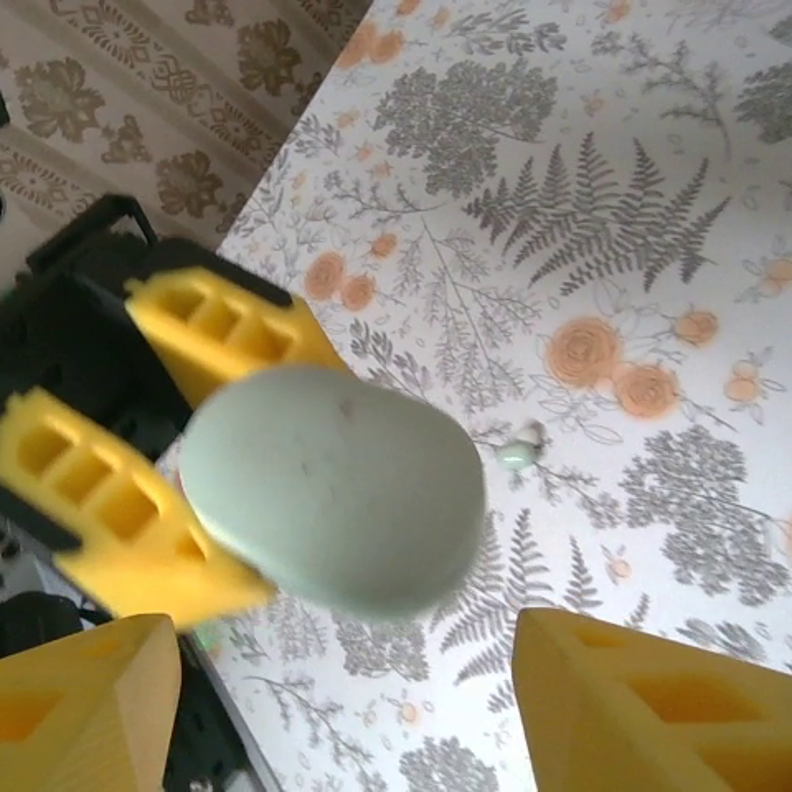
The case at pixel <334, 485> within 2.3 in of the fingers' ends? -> Yes
